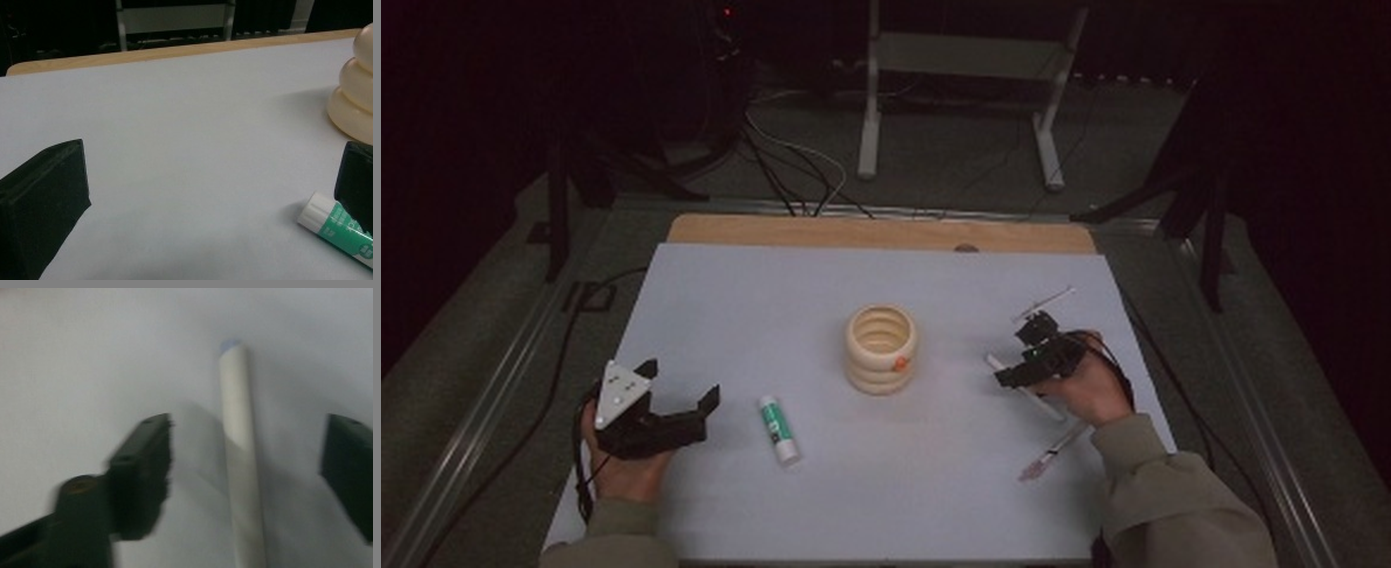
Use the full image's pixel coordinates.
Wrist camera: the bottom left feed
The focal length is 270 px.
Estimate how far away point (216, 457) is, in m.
0.125
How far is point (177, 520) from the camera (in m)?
0.123
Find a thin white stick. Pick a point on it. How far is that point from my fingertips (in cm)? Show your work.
Where the fingertips would meet: pixel (241, 435), depth ≈ 11.2 cm
Thin white stick: pixel (240, 443), depth ≈ 12.2 cm
Ahead = object depth − fingertip depth = 12.2 − 11.2 = 1.0 cm
Right of the fingertips ≈ 0.0 cm
Down from the fingertips ≈ 0.4 cm
Total distance = √(ahead² + right² + down²) = √(1.0² + 0.0² + 0.4²) = 1.1 cm
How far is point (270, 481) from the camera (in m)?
0.122
